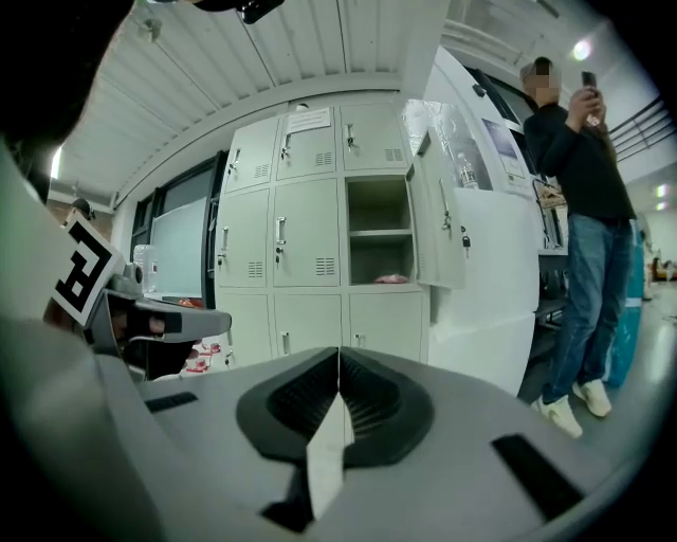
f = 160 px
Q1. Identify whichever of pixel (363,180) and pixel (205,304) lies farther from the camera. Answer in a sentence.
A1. Between pixel (363,180) and pixel (205,304), the object deeper in the scene is pixel (205,304).

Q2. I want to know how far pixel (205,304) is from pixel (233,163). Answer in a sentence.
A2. Between pixel (205,304) and pixel (233,163), the distance is 145.5 cm.

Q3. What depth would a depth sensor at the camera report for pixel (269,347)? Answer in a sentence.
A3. Measured from the camera, pixel (269,347) is 58.4 cm away.

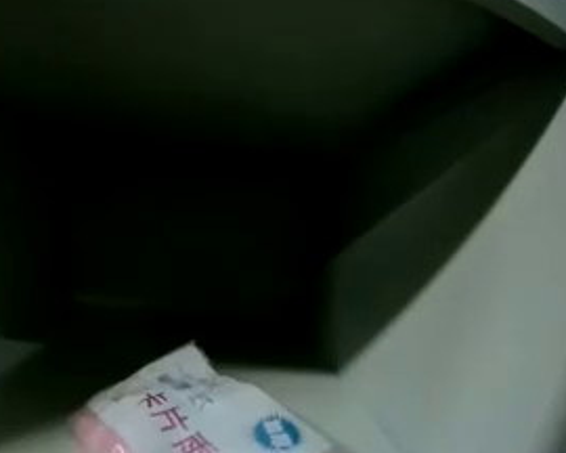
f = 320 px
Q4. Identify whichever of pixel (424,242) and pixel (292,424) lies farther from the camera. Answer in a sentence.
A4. Between pixel (424,242) and pixel (292,424), the object deeper in the scene is pixel (424,242).

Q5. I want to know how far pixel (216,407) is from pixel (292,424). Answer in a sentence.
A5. Between pixel (216,407) and pixel (292,424), the distance is 3.3 cm.

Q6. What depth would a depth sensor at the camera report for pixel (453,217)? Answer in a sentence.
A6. Measured from the camera, pixel (453,217) is 16.4 cm away.

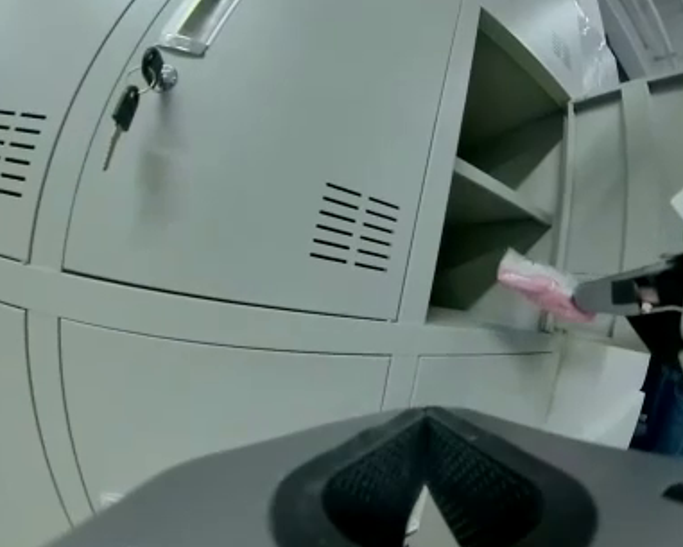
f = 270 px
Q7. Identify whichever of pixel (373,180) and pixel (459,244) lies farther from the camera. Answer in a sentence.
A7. Between pixel (373,180) and pixel (459,244), the object deeper in the scene is pixel (459,244).

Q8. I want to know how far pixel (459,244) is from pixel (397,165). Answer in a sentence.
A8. Between pixel (459,244) and pixel (397,165), the distance is 46.8 cm.

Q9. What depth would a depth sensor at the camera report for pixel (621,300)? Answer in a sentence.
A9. Measured from the camera, pixel (621,300) is 12.5 cm away.

